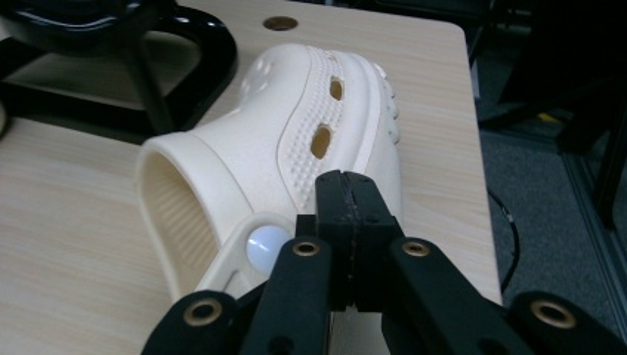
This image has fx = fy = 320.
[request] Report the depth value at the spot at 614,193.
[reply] 36.3 in
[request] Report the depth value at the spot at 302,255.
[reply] 2.8 in
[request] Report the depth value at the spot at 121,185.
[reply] 9.6 in
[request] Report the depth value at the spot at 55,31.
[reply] 7.5 in
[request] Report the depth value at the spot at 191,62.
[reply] 14.2 in
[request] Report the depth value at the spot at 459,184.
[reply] 10.1 in
